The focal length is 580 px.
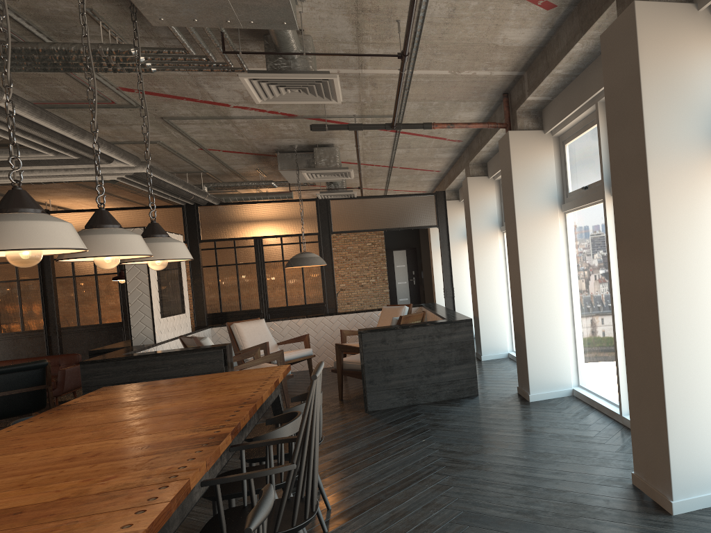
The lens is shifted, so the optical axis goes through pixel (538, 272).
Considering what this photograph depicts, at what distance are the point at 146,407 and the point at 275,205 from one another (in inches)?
279

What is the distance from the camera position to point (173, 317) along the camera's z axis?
6980 millimetres

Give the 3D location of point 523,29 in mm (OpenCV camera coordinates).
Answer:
(-121, -1801, 4283)

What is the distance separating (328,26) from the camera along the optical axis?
3.96 meters

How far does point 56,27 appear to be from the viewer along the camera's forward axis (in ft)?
11.9

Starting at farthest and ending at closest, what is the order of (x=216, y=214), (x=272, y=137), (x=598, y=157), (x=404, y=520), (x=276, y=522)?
(x=216, y=214)
(x=272, y=137)
(x=598, y=157)
(x=404, y=520)
(x=276, y=522)

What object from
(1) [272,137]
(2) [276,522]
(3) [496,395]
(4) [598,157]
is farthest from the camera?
(1) [272,137]

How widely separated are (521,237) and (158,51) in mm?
3198

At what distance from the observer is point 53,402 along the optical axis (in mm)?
6037

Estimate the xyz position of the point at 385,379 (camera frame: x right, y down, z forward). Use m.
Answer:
(-1.56, 1.09, 5.89)

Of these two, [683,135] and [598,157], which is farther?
[598,157]

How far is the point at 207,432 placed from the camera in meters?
2.38

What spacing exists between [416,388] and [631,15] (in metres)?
4.28

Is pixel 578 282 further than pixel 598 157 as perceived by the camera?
Yes

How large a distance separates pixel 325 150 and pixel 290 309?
165 inches

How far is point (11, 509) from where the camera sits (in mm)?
1677

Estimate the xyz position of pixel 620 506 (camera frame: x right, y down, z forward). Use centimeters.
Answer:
(45, 128, 316)

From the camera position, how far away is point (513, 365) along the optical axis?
25.6ft

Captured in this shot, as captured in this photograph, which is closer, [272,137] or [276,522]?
[276,522]

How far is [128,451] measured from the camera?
2.19 metres

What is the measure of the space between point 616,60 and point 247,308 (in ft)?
30.3

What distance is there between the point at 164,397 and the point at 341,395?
11.0ft

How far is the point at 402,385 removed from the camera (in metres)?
5.93
